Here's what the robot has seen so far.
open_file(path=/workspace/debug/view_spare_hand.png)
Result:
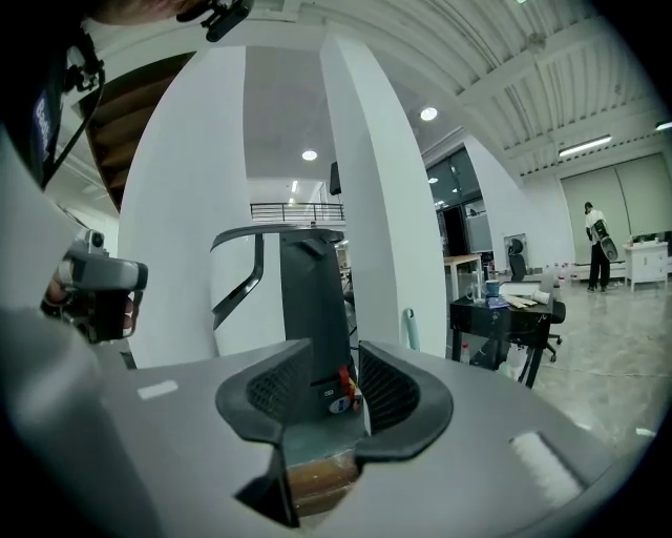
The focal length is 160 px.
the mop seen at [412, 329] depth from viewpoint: 33.6cm
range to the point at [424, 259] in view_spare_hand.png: 39.7cm
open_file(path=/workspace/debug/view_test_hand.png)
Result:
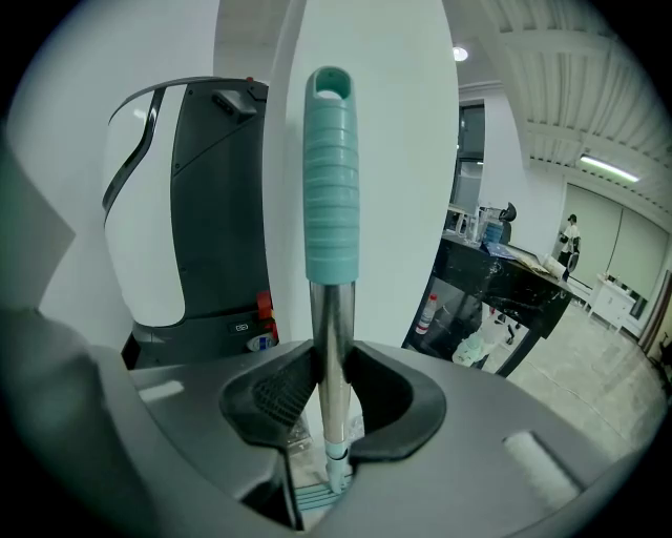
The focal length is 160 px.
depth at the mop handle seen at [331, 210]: 6.5cm
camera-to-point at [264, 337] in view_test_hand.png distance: 58.6cm
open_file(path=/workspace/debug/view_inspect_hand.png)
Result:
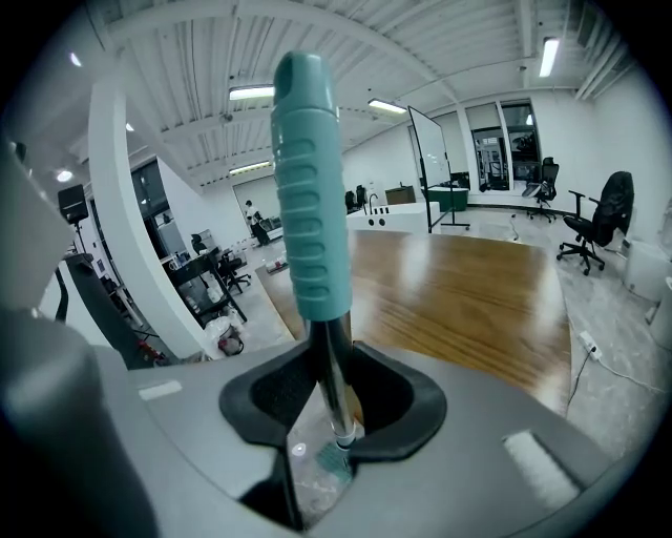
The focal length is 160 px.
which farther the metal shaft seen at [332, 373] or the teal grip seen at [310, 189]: the metal shaft
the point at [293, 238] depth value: 6.6cm
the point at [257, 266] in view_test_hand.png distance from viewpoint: 51.1cm
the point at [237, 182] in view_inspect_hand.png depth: 452.5cm
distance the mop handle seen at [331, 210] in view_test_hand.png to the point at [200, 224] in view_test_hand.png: 49.9cm
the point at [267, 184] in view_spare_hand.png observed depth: 626.6cm
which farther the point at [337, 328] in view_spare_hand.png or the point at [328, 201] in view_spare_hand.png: the point at [328, 201] in view_spare_hand.png
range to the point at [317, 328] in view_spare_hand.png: 71.2cm
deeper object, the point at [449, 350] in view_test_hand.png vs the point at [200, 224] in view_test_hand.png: the point at [449, 350] in view_test_hand.png
